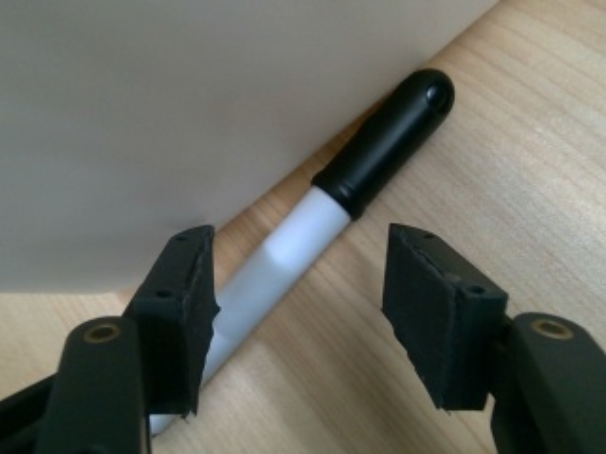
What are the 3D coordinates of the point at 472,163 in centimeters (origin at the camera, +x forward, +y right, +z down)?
(12.3, 4.8, -1.8)

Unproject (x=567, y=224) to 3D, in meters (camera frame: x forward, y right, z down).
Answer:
(0.117, 0.070, -0.001)

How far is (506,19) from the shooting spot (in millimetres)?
131

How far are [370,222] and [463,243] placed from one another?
26 mm

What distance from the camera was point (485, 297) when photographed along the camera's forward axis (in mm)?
66

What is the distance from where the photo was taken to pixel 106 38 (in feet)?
0.15

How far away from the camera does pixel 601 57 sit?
0.13m

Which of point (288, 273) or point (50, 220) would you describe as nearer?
point (50, 220)

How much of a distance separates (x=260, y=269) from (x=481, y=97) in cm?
8.3

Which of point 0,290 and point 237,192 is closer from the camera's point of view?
point 0,290

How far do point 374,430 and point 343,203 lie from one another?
61 millimetres

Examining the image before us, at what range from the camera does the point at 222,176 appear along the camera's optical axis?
0.295 feet

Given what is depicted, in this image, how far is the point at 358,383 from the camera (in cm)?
11.4

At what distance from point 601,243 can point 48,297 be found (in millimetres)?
165

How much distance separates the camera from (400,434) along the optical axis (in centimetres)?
11.0

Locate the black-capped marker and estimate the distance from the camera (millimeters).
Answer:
(319, 212), 112 millimeters

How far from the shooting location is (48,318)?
5.06 inches

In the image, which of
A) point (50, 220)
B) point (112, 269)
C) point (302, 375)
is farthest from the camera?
point (302, 375)
